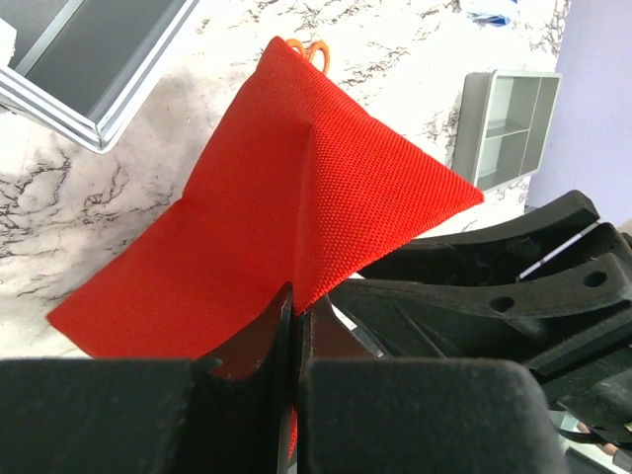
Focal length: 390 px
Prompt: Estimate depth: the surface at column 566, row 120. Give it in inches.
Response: Approx. 25.9 inches

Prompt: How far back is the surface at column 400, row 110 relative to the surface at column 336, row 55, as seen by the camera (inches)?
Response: Approx. 3.0 inches

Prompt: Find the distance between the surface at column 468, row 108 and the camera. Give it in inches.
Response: Approx. 17.1 inches

